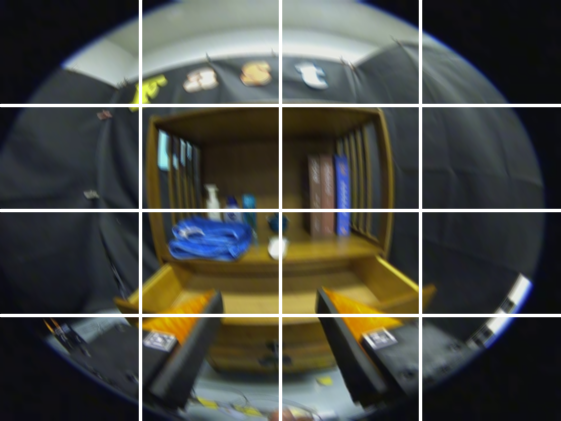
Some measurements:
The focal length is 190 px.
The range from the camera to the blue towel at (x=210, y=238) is 409mm.
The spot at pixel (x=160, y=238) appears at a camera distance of 377mm.
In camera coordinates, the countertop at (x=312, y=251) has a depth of 437mm.
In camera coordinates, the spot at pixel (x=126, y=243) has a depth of 972mm.
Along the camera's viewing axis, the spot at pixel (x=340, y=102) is 1070mm out.
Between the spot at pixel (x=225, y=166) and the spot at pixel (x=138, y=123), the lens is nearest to the spot at pixel (x=225, y=166).
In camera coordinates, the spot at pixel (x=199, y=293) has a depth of 417mm.
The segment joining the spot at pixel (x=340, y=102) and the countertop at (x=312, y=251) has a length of 1206mm.
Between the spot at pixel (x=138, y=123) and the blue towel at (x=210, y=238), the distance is 1205mm.
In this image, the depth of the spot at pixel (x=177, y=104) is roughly 941mm.
